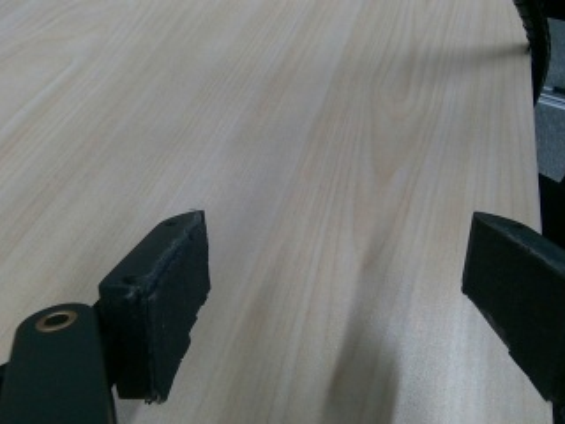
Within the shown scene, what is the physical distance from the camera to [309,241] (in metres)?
0.147

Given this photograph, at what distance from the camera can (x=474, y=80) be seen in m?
0.204

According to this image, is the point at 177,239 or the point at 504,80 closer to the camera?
the point at 177,239

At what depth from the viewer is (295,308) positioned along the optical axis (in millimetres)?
133

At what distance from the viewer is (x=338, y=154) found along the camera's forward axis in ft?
0.560

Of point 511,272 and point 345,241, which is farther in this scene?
point 345,241

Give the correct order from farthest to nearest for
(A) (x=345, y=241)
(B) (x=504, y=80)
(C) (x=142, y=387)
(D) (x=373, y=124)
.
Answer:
(B) (x=504, y=80) > (D) (x=373, y=124) > (A) (x=345, y=241) > (C) (x=142, y=387)

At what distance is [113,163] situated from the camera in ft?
0.533

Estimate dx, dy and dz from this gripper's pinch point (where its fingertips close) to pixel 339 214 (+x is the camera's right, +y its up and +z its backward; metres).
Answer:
(0.007, 0.006, -0.041)

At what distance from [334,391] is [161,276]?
0.075 metres

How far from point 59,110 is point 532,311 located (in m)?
0.194

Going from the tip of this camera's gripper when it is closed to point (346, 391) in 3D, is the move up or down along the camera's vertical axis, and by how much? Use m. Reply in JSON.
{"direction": "down", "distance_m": 0.049}

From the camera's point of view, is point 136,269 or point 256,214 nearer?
point 136,269

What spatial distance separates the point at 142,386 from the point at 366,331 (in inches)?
3.14

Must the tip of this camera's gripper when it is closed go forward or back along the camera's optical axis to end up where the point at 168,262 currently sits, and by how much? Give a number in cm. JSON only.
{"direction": "back", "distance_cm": 3.5}

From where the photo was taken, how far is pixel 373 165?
169 millimetres

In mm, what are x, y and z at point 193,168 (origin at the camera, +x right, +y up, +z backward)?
(-37, 18, -163)

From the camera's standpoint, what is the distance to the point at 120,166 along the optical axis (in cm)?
16.2

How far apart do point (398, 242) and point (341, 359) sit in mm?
51

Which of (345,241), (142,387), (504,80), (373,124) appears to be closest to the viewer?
(142,387)

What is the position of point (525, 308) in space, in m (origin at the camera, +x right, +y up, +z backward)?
(0.050, -0.020, -0.075)

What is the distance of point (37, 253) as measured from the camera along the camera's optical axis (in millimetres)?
140

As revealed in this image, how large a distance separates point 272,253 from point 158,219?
4.6cm

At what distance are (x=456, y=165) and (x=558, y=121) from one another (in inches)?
48.97

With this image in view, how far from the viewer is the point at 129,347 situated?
7.1cm

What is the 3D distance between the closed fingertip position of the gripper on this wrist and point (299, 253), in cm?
3.4

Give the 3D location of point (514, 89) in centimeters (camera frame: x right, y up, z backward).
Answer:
(12.7, 6.7, -20.2)
